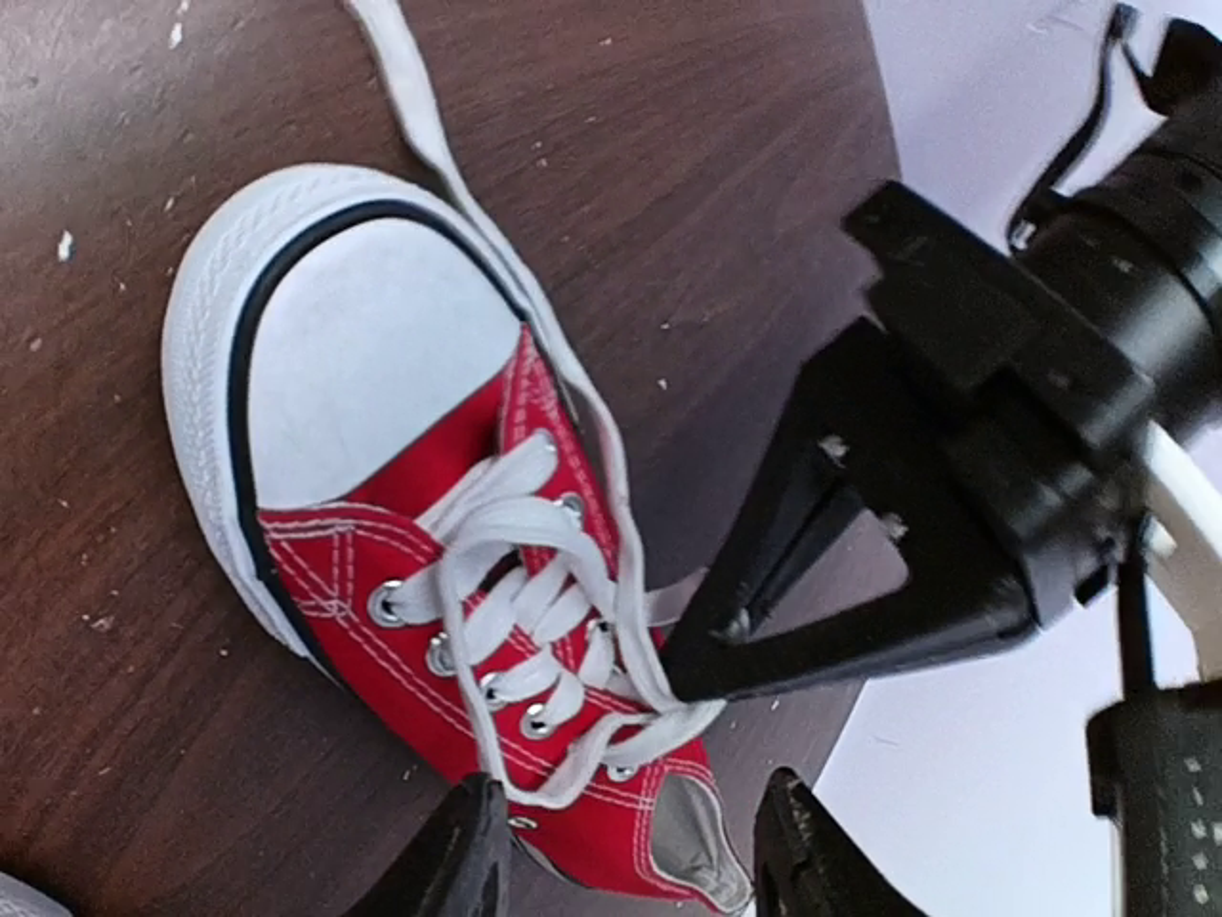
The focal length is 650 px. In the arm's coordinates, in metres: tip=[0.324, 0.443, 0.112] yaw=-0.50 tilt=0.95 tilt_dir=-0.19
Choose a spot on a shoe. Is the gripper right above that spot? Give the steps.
Shoe: at (409, 507)
Where the gripper would land: (458, 715)
Offset right in the image ≈ -0.001 m
Offset up in the image ≈ 0.042 m
Image right, in the arm's axes = (cos(yaw), sin(yaw)) = (cos(-0.50), sin(-0.50)) = (0.878, -0.479)
Image up, in the arm's axes = (-sin(yaw), cos(yaw)) = (0.479, 0.878)
Move = offset right · image right + offset up · image up = -0.001 · (0.878, -0.479) + 0.042 · (0.479, 0.878) = (0.019, 0.037) m
Goal = tip + move = (0.324, 0.443) + (0.019, 0.037) = (0.343, 0.480) m
Distance to move = √(0.019² + 0.037²) = 0.042 m
Lined up (within 0.02 m)? 0.042 ≥ 0.02, so no
